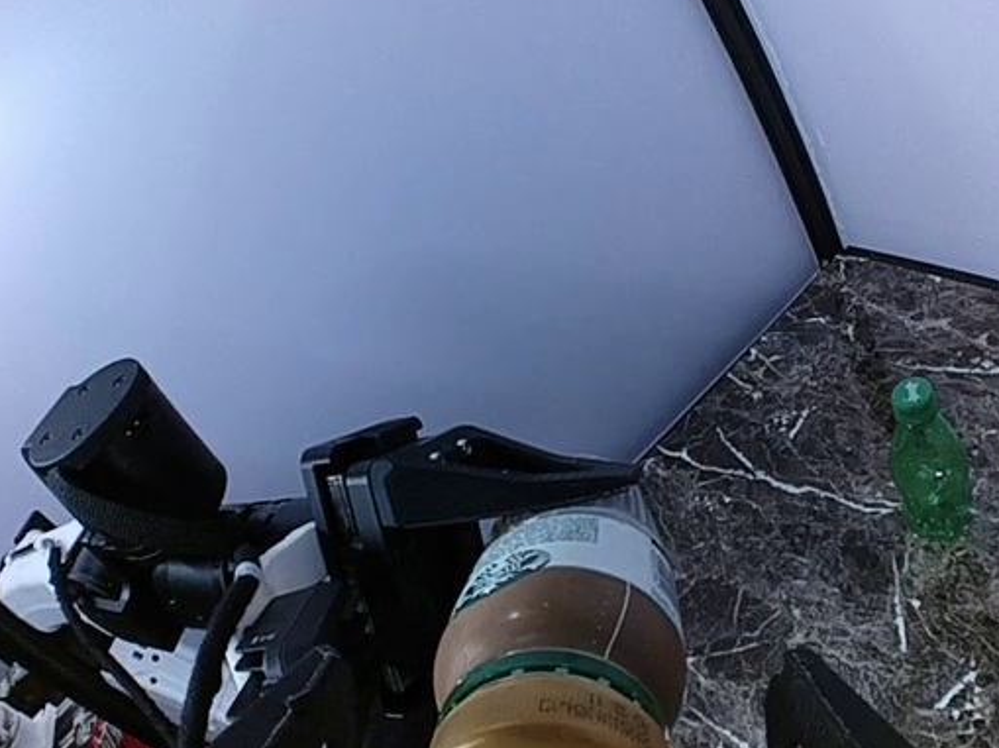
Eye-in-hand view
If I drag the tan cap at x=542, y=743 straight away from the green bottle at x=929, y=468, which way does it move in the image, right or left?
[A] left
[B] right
[A]
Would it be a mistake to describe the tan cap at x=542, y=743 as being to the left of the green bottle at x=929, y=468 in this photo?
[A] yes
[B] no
[B]
